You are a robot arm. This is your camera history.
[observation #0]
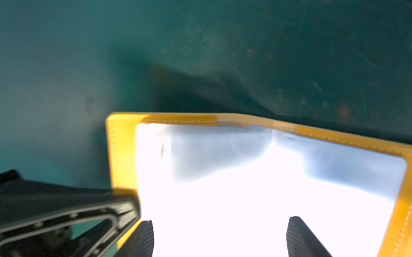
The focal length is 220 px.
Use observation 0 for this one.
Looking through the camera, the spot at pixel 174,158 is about 0.12 m away.
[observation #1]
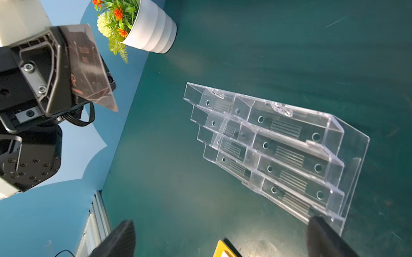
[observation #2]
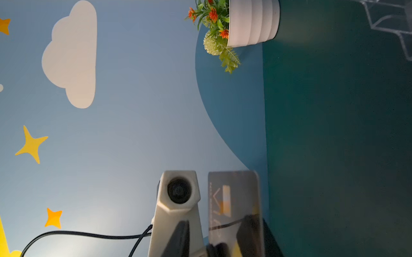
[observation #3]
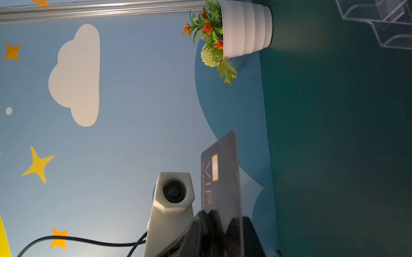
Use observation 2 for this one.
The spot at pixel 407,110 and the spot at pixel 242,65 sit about 0.52 m from each other.
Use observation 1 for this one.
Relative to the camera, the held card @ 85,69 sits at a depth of 0.16 m.
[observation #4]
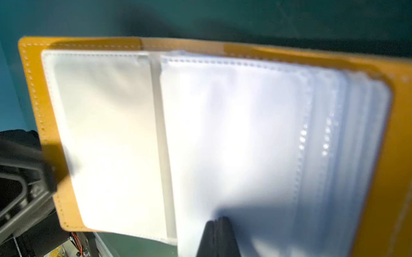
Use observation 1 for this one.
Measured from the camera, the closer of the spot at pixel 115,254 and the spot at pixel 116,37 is the spot at pixel 115,254.
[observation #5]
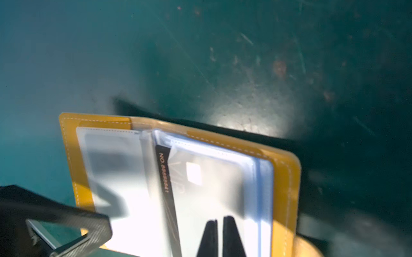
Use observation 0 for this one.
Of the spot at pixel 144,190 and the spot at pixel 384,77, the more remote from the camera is the spot at pixel 144,190.
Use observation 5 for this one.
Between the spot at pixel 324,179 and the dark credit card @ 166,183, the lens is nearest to the spot at pixel 324,179.
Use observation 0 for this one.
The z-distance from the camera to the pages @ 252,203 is 0.13 m.
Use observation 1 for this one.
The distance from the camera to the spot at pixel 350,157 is 0.22 m.
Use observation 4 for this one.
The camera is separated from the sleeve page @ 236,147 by 0.08 m.
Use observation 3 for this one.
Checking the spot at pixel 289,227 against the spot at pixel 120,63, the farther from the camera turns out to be the spot at pixel 120,63.
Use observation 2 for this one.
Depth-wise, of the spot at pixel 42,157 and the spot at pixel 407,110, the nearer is the spot at pixel 407,110.
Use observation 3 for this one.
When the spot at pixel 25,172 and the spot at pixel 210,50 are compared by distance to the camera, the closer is the spot at pixel 210,50.
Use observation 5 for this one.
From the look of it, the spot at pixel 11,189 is 0.15 m from the camera.
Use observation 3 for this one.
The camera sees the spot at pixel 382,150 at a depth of 0.20 m.
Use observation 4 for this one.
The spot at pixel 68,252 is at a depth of 0.55 m.
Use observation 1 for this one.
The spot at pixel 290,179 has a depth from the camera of 0.27 m.
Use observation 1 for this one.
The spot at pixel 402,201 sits 0.19 m from the camera.
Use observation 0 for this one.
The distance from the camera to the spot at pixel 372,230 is 0.11 m.
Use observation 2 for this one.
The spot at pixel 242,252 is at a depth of 0.08 m.
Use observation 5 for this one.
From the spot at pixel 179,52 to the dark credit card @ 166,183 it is 0.07 m.
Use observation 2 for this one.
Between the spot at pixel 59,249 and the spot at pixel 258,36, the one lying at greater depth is the spot at pixel 59,249.
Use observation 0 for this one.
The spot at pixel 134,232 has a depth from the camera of 0.09 m.
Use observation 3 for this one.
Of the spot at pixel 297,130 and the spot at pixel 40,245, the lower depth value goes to the spot at pixel 297,130.
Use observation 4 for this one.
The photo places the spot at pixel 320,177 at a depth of 0.06 m.
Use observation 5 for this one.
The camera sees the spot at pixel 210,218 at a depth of 0.12 m.
